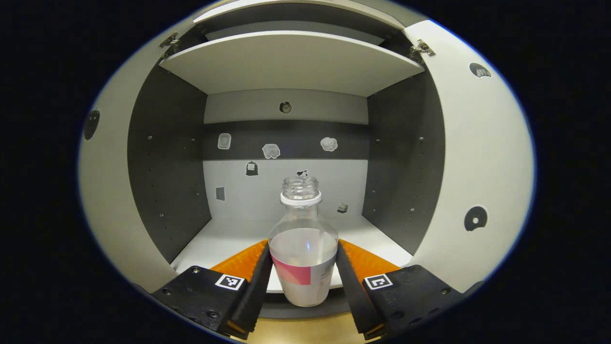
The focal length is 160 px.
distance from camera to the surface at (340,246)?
122 millimetres.
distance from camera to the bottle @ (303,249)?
98 millimetres.
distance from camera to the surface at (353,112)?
404 millimetres.
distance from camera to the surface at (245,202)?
411 millimetres.
